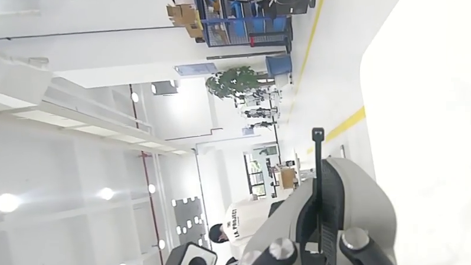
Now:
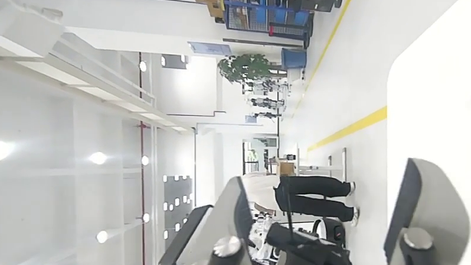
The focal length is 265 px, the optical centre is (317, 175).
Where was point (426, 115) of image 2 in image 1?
[399, 106]
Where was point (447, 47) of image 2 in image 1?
[406, 33]
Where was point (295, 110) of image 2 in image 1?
[289, 115]
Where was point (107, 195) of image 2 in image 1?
[120, 228]
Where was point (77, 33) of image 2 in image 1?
[65, 76]
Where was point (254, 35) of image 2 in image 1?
[236, 49]
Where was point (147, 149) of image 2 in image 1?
[152, 177]
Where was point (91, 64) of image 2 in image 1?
[85, 104]
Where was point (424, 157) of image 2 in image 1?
[404, 148]
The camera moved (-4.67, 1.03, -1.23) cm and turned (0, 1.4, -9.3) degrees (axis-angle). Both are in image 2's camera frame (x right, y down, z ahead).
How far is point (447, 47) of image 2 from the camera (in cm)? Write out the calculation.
Same point in image 1: (406, 33)
Lens distortion: small
Without the rotation = (406, 33) rotated by (0, -1.4, 9.3) degrees = (420, 50)
Disparity in x = 420 - 447 = -27 px
Pixels from centre = 420 - 317 = 103 px
Depth = (focal length * move right - pixels from centre * move ahead) / disparity = (265 * (-4.67) - 103 * (-1.23)) / (-27) = (-1237.55 - (-126.69)) / (-27) = -1110.86 / (-27) = 41.1 cm
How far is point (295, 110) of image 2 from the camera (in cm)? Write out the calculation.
Same point in image 1: (289, 115)
Lens distortion: small
Without the rotation = (289, 115) rotated by (0, -1.4, 9.3) degrees = (293, 111)
Disparity in x = 293 - 295 = -2 px, too small to triangulate
Depth ~ 619.4 cm
